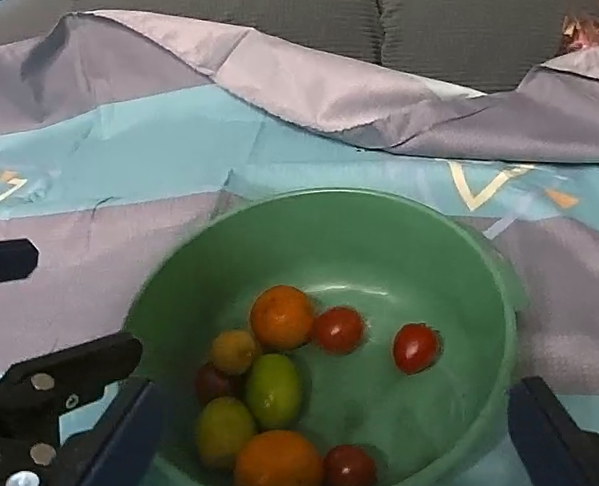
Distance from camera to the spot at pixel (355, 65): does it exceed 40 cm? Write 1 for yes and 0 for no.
1
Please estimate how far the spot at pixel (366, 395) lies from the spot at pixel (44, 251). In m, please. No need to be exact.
I get 0.32 m.
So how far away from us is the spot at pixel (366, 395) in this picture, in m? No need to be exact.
0.28 m or so.
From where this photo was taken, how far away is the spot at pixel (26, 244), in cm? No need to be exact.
Estimated at 19 cm.
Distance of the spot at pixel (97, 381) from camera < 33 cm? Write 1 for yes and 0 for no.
1
